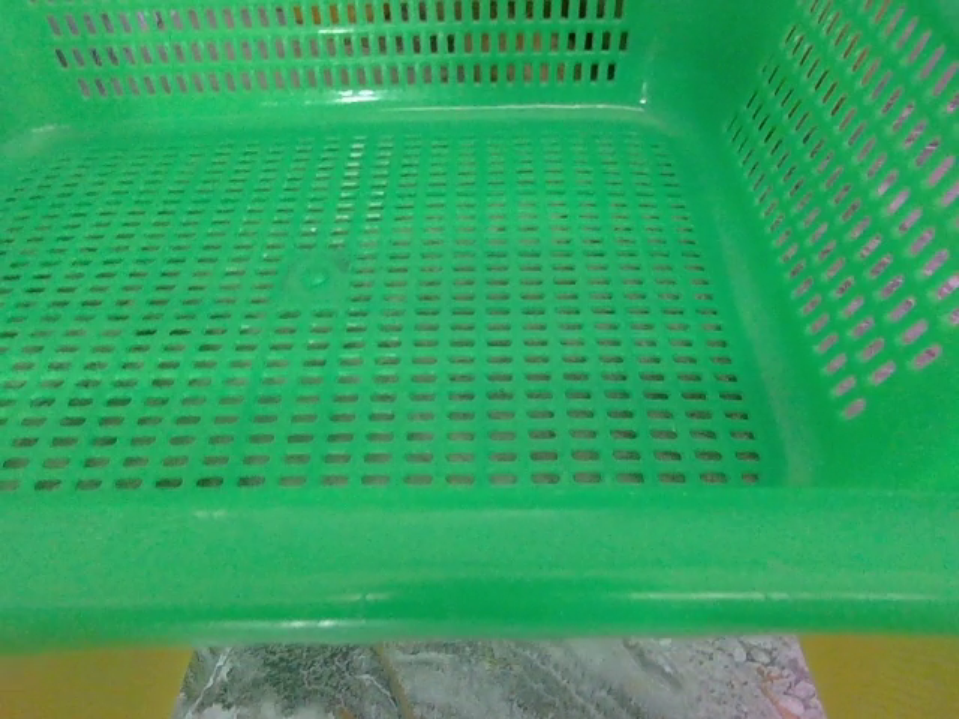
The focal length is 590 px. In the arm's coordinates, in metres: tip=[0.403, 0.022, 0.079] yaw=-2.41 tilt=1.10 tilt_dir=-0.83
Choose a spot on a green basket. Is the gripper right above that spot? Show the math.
Green basket: pixel (544, 352)
Spot straight below the gripper: (499, 659)
Gap right in the picture ≈ 0.015 m
Gap up in the picture ≈ 0.082 m
Picture right, in the arm's axes = (cos(yaw), sin(yaw)) = (cos(-2.41), sin(-2.41)) = (-0.744, -0.668)
Picture up, in the arm's axes = (-sin(yaw), cos(yaw)) = (0.668, -0.744)
Move = gap right * picture right + gap up * picture up = 0.015 * (-0.744, -0.668) + 0.082 * (0.668, -0.744) = (0.044, -0.071) m
New position = tip + move = (0.403, 0.022) + (0.044, -0.071) = (0.447, -0.049) m
Distance to move = sqrt(0.044^2 + (-0.071)^2) = 0.084 m
Lined up (within 0.02 m)? 0.084 >= 0.02, so no
